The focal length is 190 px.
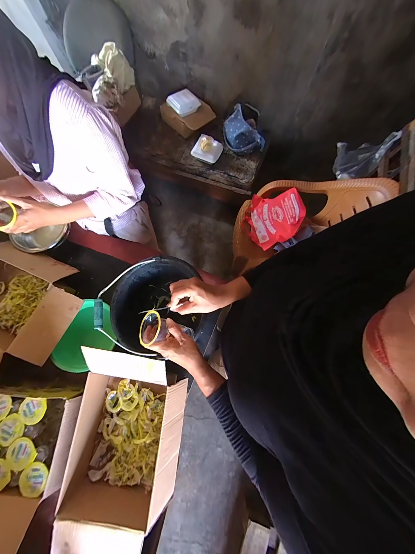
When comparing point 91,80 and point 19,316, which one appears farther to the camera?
point 91,80

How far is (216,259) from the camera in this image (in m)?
1.550

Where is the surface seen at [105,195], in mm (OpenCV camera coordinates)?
(-300, -240, 549)

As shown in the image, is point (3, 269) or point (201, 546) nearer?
point (3, 269)

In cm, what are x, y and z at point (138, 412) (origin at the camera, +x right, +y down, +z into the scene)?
(-22.7, 44.6, 61.6)

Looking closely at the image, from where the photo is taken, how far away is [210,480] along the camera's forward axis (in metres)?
1.129

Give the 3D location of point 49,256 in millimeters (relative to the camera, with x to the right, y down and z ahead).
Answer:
(-625, -83, 741)

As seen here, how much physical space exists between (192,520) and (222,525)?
0.175 m

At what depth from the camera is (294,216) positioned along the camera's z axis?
40.89 inches

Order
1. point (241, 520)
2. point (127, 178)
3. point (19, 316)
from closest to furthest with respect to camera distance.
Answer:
point (127, 178) < point (19, 316) < point (241, 520)

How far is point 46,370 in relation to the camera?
66.6 cm

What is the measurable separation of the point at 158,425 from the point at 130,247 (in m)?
0.677

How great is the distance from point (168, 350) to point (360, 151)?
4.772ft

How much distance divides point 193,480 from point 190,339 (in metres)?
1.313

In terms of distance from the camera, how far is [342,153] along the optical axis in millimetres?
1092

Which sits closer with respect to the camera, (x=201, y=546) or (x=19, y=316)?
(x=19, y=316)

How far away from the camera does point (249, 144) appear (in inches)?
49.13

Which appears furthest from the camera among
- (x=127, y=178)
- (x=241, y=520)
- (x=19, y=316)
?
(x=241, y=520)

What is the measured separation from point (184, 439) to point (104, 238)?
1.289 m

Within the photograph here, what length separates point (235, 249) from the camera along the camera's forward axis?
4.239 feet

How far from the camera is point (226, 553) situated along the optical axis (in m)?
1.030

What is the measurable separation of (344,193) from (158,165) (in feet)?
3.853

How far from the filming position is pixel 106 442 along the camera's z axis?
1.952ft
